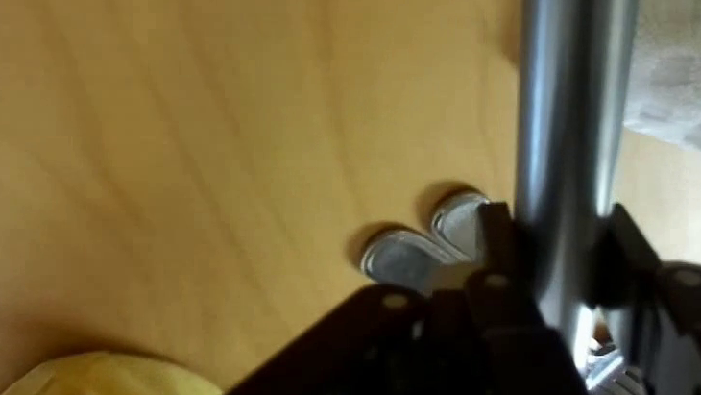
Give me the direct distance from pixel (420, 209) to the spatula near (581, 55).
Best guess: 126 millimetres.
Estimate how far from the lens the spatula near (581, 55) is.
Around 119 millimetres.
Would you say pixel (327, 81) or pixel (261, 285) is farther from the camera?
Pixel (261, 285) is the farther one.
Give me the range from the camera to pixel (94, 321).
Somewhere near 233 millimetres.
